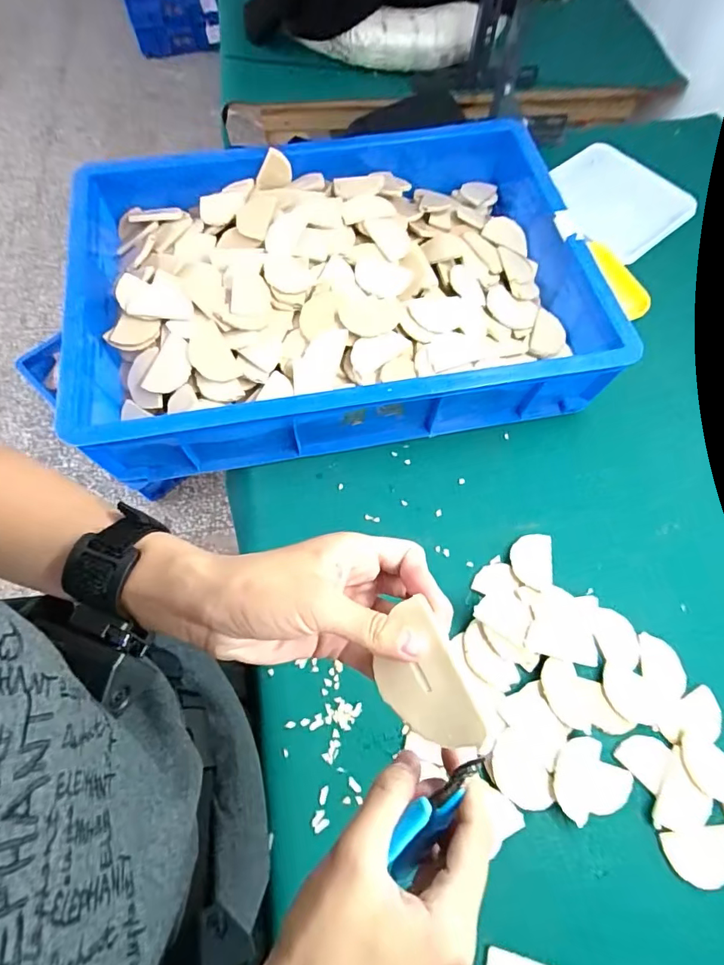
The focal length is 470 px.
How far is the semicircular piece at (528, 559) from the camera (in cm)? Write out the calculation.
Endpoints: (538, 534), (538, 591)
Physical span ≈ 6.3 cm
Span in the image = 591 - 534 = 57 px
Distance from the camera = focal length * physical span / span in the image = 470 * 6.3 / 57 = 51.9 cm
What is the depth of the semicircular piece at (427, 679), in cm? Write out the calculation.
Endpoints: (407, 599), (479, 752)
Physical span ≈ 8.1 cm
Span in the image = sqrt((479 - 407)^2 + (752 - 599)^2) = 169 px
Distance from the camera = focal length * physical span / span in the image = 470 * 8.1 / 169 = 22.5 cm
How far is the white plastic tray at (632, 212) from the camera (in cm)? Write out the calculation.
Endpoints: (558, 165), (668, 236)
Physical span ≈ 21.2 cm
Span in the image = sqrt((668 - 558)^2 + (236 - 165)^2) = 131 px
Distance from the camera = focal length * physical span / span in the image = 470 * 21.2 / 131 = 76.1 cm
